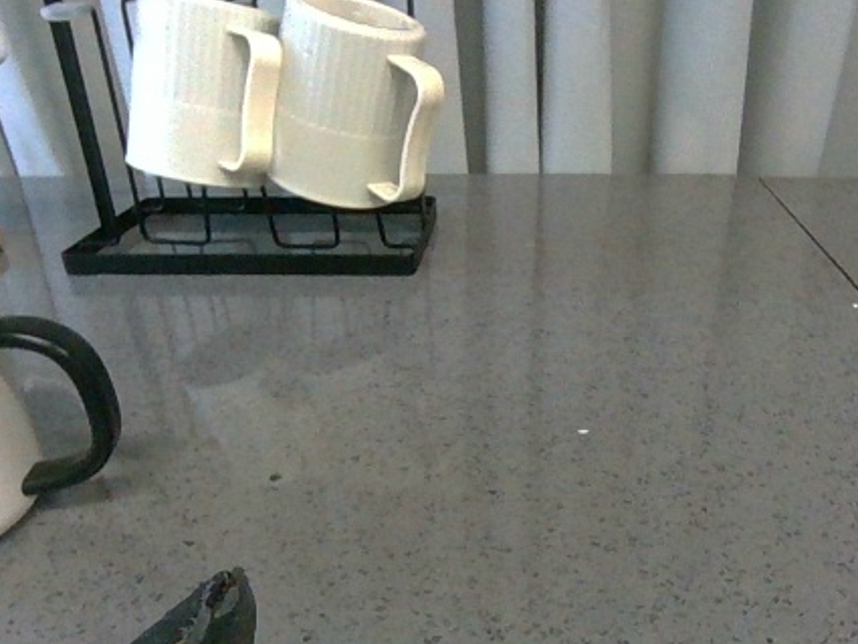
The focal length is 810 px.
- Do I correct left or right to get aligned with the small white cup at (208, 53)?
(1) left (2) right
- 1
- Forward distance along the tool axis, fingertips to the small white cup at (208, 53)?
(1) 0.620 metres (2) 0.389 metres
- 2
